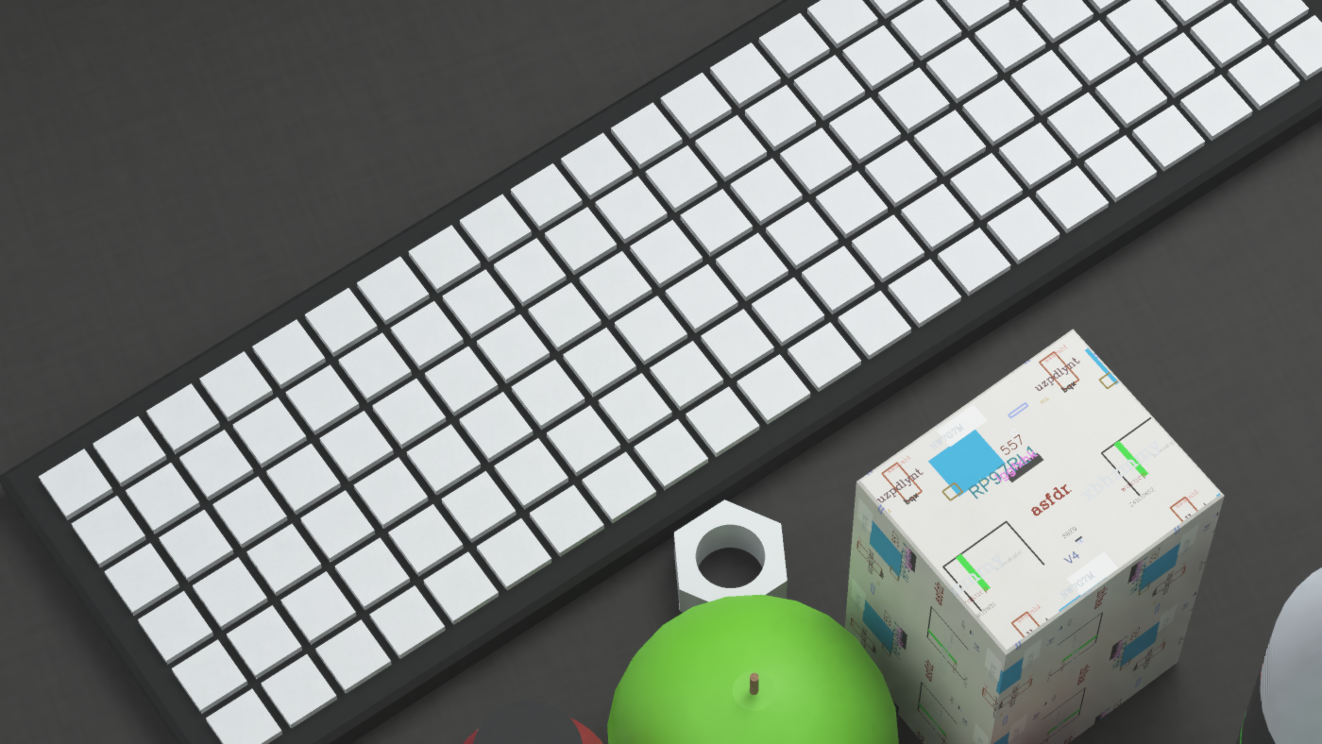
[INFO] line length the box seen at [1029, 557] to the spot at pixel [822, 7]: 0.26 metres
[INFO] line length the keyboard seen at [631, 336] to the nut seen at [728, 533]: 0.07 metres
[INFO] line length the spot at pixel [602, 208] to the spot at pixel [156, 432]: 0.15 metres
[INFO] line length the spot at pixel [421, 392] to the spot at pixel [881, 350]: 0.14 metres
